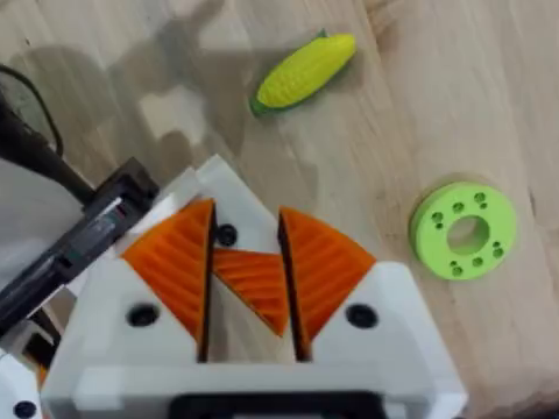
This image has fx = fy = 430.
> how wide the yellow corn cob near 305,70 is? Reply in plain English.
Around 3.4 centimetres across.
> Measure the yellow corn cob near 305,70 for me, longest side. Reply in plain English.
close to 9.3 centimetres
